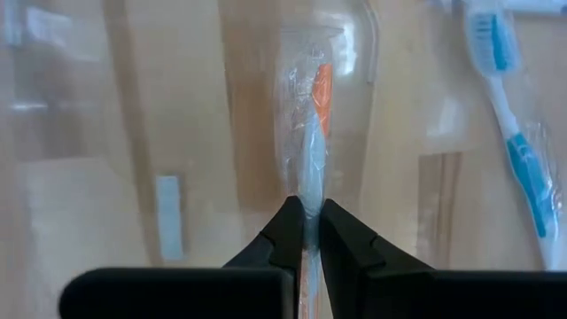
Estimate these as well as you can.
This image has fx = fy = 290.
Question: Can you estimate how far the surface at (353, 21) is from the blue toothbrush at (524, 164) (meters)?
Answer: about 0.113 meters

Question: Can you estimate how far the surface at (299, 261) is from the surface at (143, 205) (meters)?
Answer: about 0.089 meters

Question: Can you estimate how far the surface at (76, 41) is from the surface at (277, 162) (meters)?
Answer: about 0.091 meters

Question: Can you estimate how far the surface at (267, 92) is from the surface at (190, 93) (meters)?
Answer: about 0.031 meters

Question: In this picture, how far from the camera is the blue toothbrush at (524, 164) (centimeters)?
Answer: about 14.3 centimeters

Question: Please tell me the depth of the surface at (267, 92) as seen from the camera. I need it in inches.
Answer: about 4.8 inches

